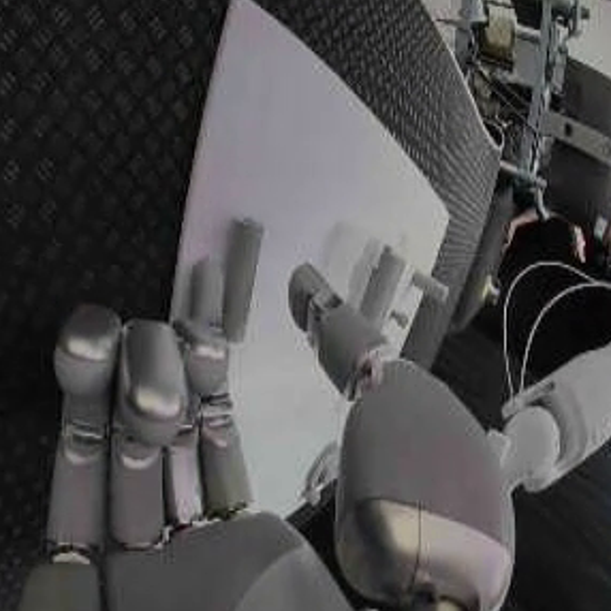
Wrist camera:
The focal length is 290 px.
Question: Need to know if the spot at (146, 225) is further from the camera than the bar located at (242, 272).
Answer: No

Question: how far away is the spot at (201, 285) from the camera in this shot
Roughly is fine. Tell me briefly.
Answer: 5 in or so.

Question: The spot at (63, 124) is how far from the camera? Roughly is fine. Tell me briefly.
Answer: Close to 3 in.

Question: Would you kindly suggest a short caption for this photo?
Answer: Robot hand reaching over a white board

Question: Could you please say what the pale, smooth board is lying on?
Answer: A dark textured surface

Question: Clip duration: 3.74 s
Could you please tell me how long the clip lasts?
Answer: 3.74 s

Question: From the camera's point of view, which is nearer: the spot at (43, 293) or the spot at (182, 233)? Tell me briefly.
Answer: It's the spot at (43, 293).

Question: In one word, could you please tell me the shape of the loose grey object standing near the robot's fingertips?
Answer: Cylinder

